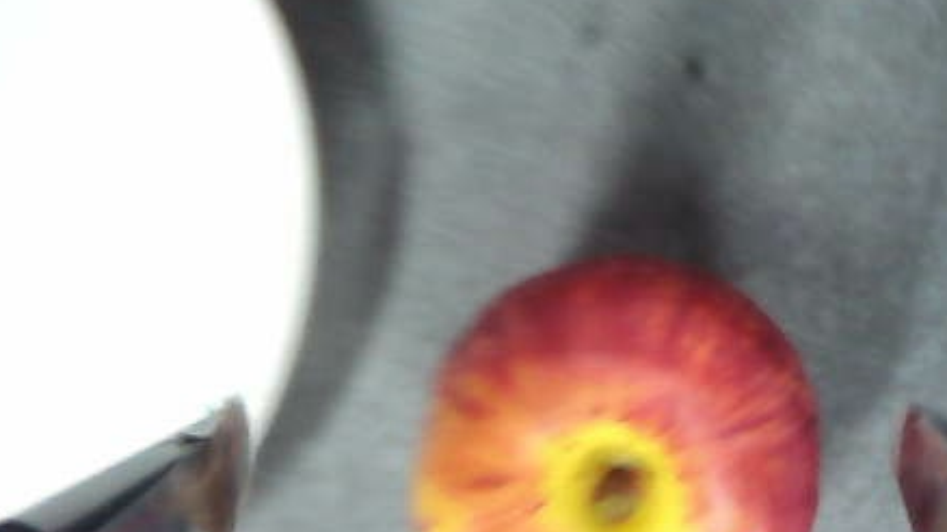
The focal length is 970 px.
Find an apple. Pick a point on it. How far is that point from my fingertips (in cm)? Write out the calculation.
Where the fingertips would meet: pixel (576, 431), depth ≈ 13.4 cm
Apple: pixel (615, 496), depth ≈ 15.4 cm
Forward = object depth − fingertip depth = 15.4 − 13.4 = 2.0 cm
Right of the fingertips ≈ 0.6 cm
Down from the fingertips ≈ 1.4 cm
Straight-line distance = √(forward² + right² + down²) = √(2.0² + 0.6² + 1.4²) = 2.5 cm
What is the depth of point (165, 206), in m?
0.220
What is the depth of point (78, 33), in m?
0.224
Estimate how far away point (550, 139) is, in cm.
21.7
